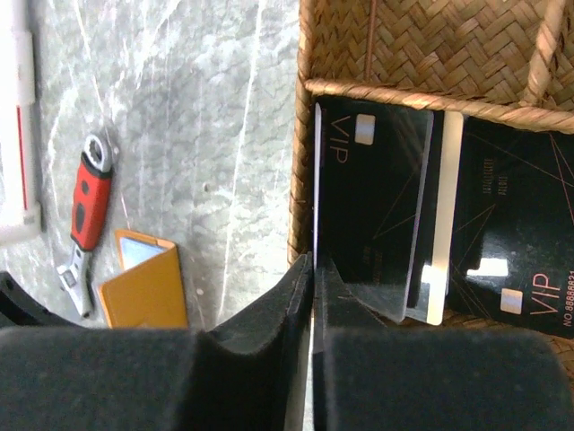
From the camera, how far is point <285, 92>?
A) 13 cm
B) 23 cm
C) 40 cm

B) 23 cm

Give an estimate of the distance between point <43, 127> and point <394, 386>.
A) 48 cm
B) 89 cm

A) 48 cm

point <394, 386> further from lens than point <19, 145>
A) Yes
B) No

B) No

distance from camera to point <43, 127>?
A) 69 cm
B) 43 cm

B) 43 cm

